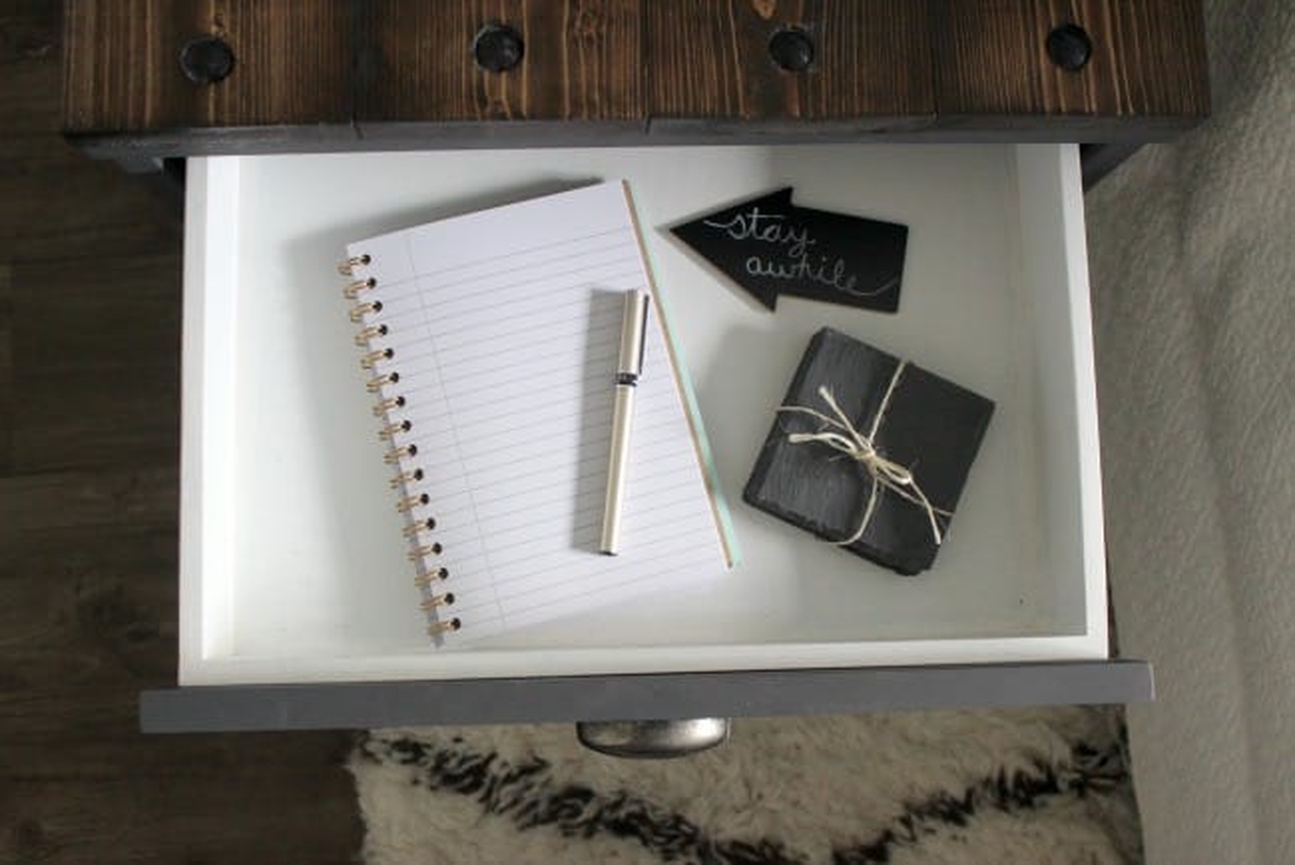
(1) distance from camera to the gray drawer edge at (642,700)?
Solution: about 91.5 centimetres
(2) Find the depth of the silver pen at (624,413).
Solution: about 97.7 centimetres
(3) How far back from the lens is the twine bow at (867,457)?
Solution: about 98.3 centimetres
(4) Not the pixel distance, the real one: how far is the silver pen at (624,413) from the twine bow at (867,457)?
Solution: about 12.8 centimetres
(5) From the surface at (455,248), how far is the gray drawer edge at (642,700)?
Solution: about 26.0 centimetres
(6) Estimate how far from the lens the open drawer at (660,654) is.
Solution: about 93.0 centimetres
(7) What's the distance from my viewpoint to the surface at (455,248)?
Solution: about 99.8 centimetres
